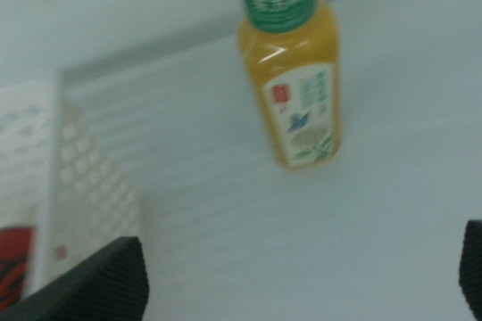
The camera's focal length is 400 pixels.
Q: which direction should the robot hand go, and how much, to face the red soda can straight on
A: Left 17.4 cm, down 8.5 cm
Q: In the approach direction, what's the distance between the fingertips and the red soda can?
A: 11.4 cm
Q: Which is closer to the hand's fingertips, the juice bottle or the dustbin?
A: The juice bottle
